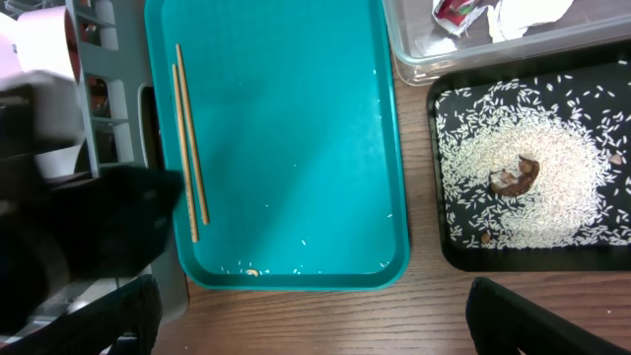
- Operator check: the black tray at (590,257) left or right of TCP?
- right
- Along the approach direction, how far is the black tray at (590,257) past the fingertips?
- roughly 16.7 cm
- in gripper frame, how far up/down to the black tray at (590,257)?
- down by 12.0 cm
